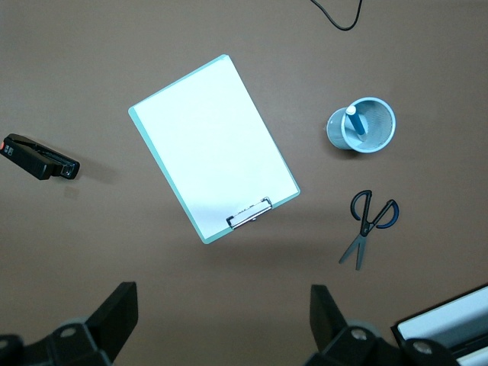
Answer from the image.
1. Fingertips: closer than 30 cm to the blue marker at (352, 121)?
nope
